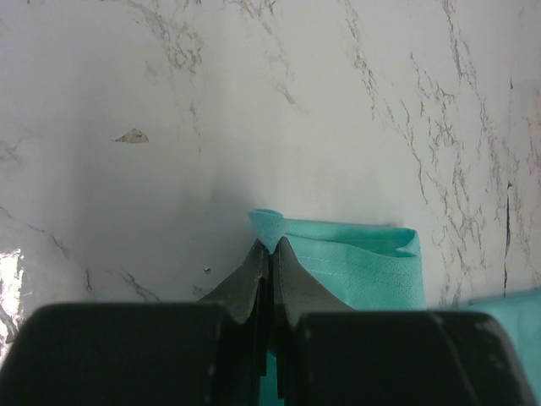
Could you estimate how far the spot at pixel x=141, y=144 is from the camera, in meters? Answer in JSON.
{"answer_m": 0.129}

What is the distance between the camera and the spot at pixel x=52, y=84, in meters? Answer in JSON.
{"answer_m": 0.114}

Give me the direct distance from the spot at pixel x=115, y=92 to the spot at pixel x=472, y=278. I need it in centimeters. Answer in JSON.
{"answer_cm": 26.8}

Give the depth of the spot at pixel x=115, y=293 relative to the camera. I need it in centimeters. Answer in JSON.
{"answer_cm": 12.6}

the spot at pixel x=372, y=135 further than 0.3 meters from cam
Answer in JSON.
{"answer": false}

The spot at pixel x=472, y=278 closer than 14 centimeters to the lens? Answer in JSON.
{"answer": false}

